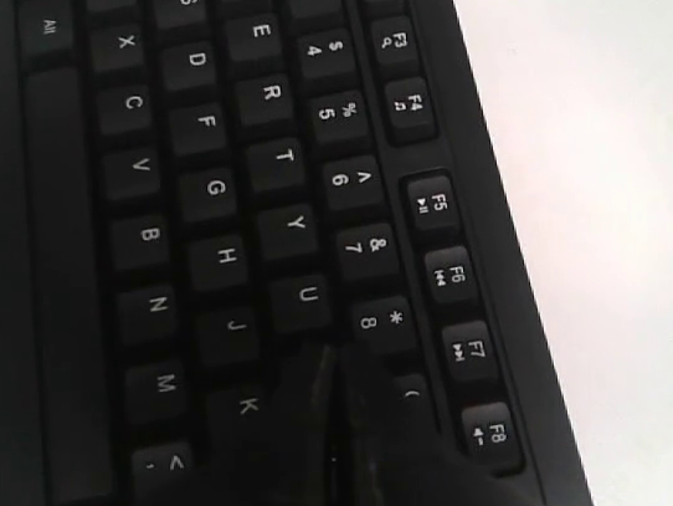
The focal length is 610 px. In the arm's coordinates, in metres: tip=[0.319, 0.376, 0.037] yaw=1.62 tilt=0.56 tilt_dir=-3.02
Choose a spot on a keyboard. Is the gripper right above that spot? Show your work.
Keyboard: at (180, 197)
Where the gripper would land: (337, 411)
Offset right in the picture ≈ -0.041 m
Offset up in the picture ≈ 0.053 m
Picture right, in the arm's axes = (cos(yaw), sin(yaw)) = (cos(1.62), sin(1.62)) = (-0.049, 0.999)
Picture up, in the arm's axes = (-sin(yaw), cos(yaw)) = (-0.999, -0.049)
Move = offset right * picture right + offset up * picture up = -0.041 * (-0.049, 0.999) + 0.053 * (-0.999, -0.049) = (-0.051, -0.044) m
Target = tip + move = (0.319, 0.376) + (-0.051, -0.044) = (0.268, 0.332) m
Distance to move = sqrt((-0.051)^2 + (-0.044)^2) = 0.067 m
Lined up (within 0.02 m)? 0.067 >= 0.02, so no
